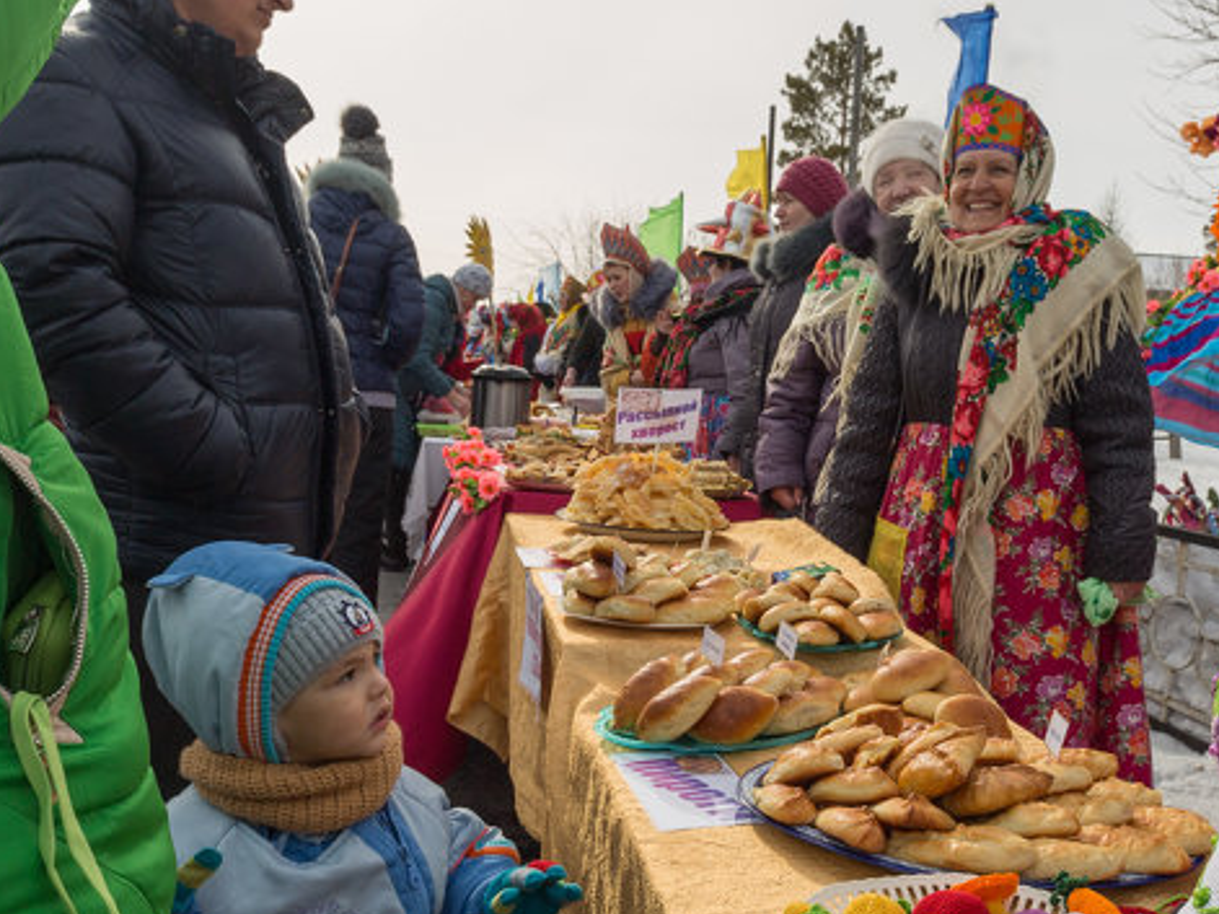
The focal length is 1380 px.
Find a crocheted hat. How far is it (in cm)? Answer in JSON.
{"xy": [247, 638], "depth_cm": 106.1}
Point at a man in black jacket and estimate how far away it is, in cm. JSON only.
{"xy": [177, 270], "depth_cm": 151.3}
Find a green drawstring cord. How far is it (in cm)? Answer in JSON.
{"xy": [86, 863], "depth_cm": 67.1}
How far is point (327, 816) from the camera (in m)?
1.086
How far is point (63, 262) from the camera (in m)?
1.403
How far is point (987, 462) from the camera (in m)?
2.036
